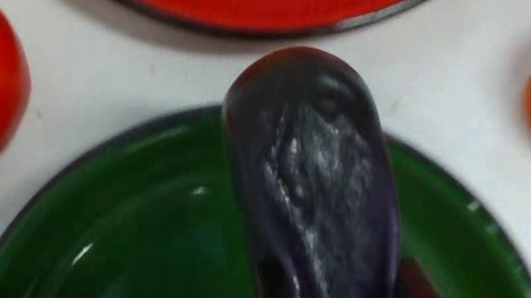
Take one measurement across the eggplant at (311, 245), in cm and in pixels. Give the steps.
Actual size ≈ 3.5 cm
Opposite edges: (252, 259), (399, 226)
Size in pixels = sqrt((399 - 252)^2 + (259 - 226)^2) = 151 px
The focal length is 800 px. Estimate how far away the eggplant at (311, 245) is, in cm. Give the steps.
Distance from the camera = focal length * actual size / size in pixels = 800 * 3.5 / 151 = 18.5 cm
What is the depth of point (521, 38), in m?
0.324
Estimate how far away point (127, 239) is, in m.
0.309
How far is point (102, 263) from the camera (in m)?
0.308
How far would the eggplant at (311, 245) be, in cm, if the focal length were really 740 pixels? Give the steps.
Distance from the camera = focal length * actual size / size in pixels = 740 * 3.5 / 151 = 17.2 cm
